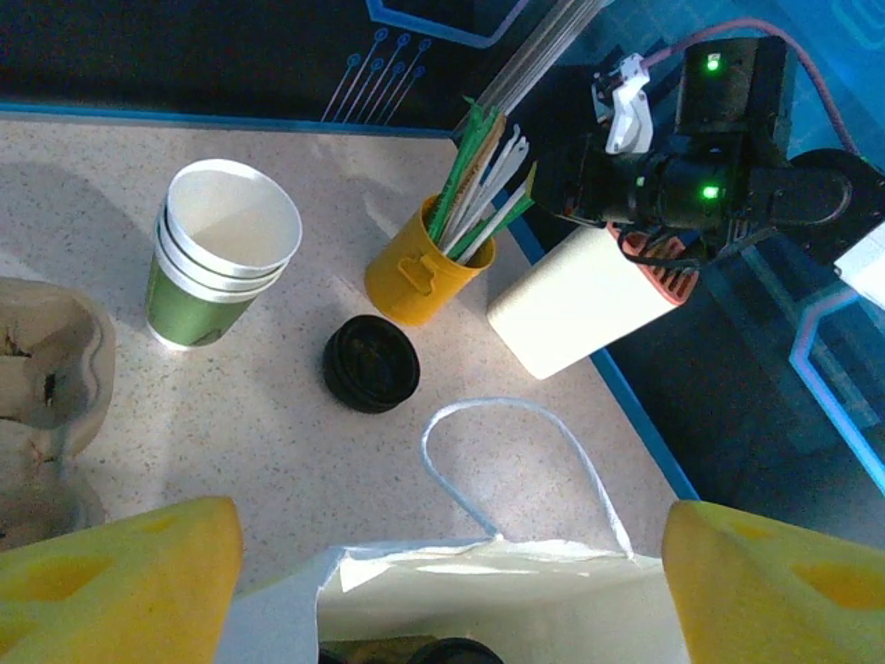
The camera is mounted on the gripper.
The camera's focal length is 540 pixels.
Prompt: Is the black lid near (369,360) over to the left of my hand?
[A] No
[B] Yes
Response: B

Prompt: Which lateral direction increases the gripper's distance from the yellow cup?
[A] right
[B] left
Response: A

